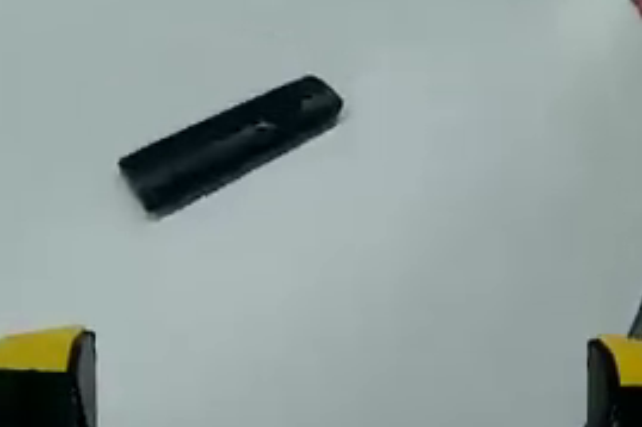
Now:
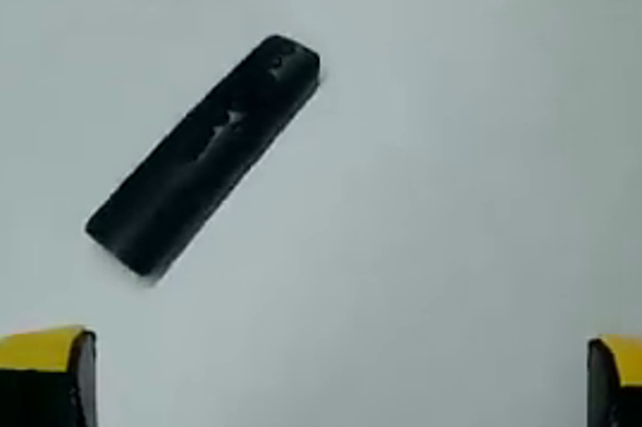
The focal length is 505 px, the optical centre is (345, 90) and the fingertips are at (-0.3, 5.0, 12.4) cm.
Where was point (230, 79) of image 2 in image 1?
[265, 97]
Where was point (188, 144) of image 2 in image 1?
[218, 130]
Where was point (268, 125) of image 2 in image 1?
[288, 138]
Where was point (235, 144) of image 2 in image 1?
[257, 145]
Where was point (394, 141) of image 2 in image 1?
[385, 182]
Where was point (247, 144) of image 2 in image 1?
[267, 146]
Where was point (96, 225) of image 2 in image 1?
[128, 162]
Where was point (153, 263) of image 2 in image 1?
[165, 204]
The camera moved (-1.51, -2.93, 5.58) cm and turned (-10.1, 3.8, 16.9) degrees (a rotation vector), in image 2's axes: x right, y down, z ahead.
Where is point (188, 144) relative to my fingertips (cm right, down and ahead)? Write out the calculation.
Match in image 1: (218, 130)
Lens distortion: small
Without the rotation = (218, 130) rotated by (10.1, -3.8, -16.9) degrees = (187, 83)
Parallax in y = 83 − 144 = -61 px
Pixels from centre = 83 − 90 = -7 px
Depth = (focal length × move down − pixels from centre × move ahead) / parallax = (505 × (-2.93) − (-7) × 5.58) / (-61) = (-1479.65 − (-39.06)) / (-61) = -1440.59 / (-61) = 23.6 cm
Right of the camera ≈ -7.7 cm
Down from the camera ≈ 2.6 cm
From the fingertips = (right, down, depth) − fingertips = (-7.7, 2.6, 23.6) − (-0.3, 5.0, 12.4) = (-7.4, -2.4, 11.2) cm
Is that point where the fingertips would close? no
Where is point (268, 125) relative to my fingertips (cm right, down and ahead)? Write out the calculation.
Match in image 1: (288, 138)
Lens distortion: small
Without the rotation = (288, 138) rotated by (10.1, -3.8, -16.9) degrees = (258, 70)
Parallax in y = 70 − 125 = -55 px
Pixels from centre = 70 − 90 = -20 px
Depth = (focal length × move down − pixels from centre × move ahead) / parallax = (505 × (-2.93) − (-20) × 5.58) / (-55) = (-1479.65 − (-111.6)) / (-55) = -1368.05 / (-55) = 24.9 cm
Right of the camera = (x − centre x) × depth / focal length = (268 − 345) × 24.9 / 505 = -3.8 cm
Down from the camera = (y − centre y) × depth / focal length = (125 − 90) × 24.9 / 505 = 1.7 cm
From the fingertips = (right, down, depth) − fingertips = (-3.8, 1.7, 24.9) − (-0.3, 5.0, 12.4) = (-3.5, -3.3, 12.5) cm
Is that point where the fingertips would close? no
